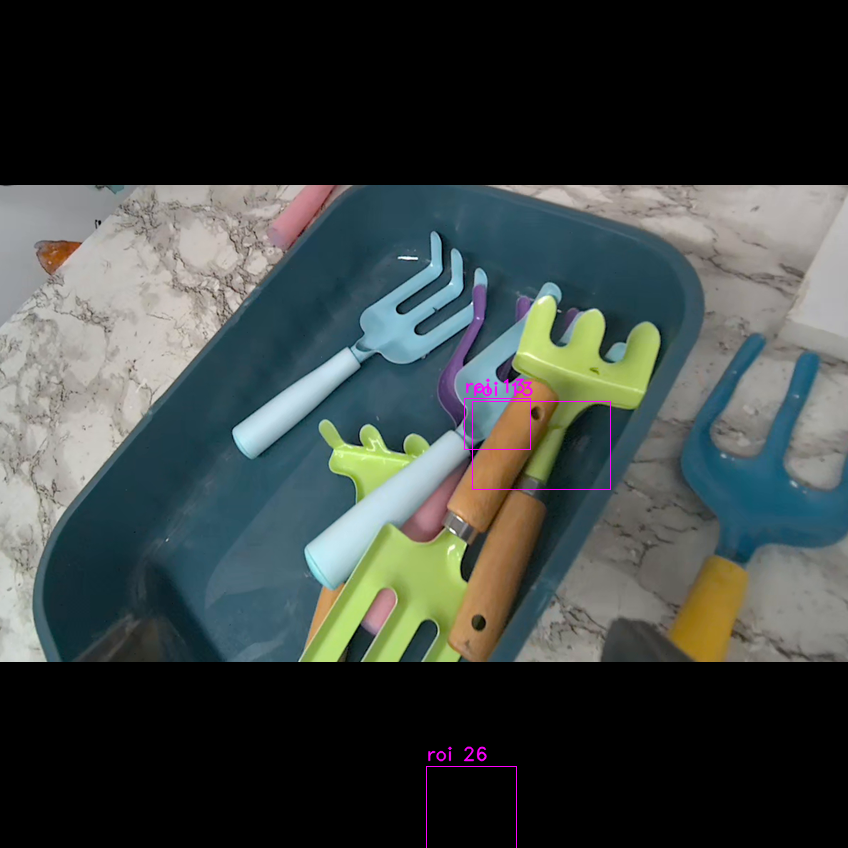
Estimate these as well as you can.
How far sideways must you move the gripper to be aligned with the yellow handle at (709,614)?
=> right: 14.7 cm
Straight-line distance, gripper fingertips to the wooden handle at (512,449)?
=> about 16.8 cm
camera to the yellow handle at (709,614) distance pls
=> about 20.7 cm
